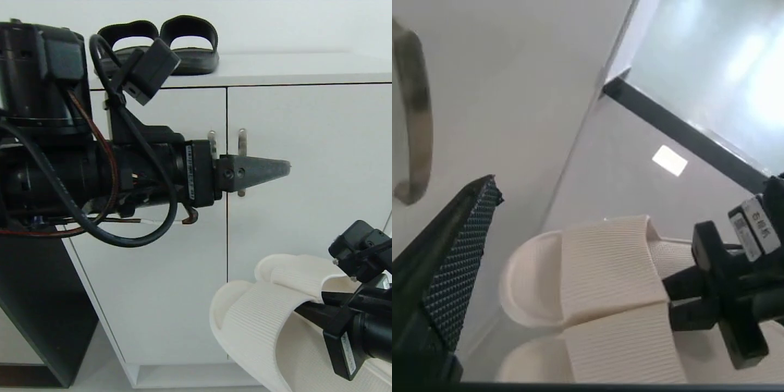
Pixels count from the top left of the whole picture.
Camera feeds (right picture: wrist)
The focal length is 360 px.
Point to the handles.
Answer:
[410, 109]

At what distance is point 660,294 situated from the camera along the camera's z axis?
25.8 centimetres

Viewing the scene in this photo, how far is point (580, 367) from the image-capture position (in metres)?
0.229

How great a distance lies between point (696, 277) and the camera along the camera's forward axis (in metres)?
0.286

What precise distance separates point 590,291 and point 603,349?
4.4 cm

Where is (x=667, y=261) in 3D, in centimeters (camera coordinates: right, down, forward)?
(7.6, 6.3, 33.9)

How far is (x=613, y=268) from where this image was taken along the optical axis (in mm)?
275

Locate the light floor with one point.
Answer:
(769, 75)

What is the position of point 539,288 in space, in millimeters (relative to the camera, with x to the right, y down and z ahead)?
(-38, 72, 280)

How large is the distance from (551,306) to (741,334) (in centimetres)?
14.2

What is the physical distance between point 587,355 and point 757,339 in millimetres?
124

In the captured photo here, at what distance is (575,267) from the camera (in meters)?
0.278

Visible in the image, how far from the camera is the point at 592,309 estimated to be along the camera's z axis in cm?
25.7

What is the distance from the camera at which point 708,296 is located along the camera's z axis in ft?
0.882

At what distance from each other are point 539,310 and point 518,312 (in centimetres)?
1.6

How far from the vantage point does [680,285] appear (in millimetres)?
283
